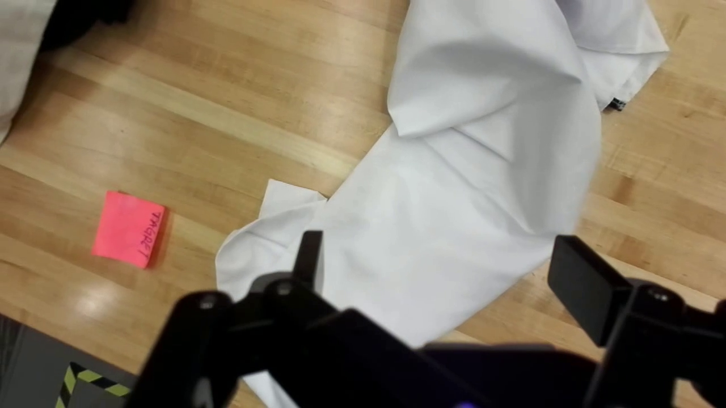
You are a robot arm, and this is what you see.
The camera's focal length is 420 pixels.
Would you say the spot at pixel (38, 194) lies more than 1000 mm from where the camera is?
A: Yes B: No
B
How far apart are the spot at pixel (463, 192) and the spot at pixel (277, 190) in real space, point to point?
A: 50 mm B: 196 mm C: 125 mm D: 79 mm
B
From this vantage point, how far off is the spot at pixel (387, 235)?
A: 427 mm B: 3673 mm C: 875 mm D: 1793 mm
A
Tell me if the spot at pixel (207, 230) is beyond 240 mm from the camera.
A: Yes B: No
A
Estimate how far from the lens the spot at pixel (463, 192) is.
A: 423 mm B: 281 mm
A
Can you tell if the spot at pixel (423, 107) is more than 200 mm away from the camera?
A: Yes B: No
A
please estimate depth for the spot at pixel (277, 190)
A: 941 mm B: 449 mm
B
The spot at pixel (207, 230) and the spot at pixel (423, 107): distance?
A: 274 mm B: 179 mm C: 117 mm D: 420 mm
A
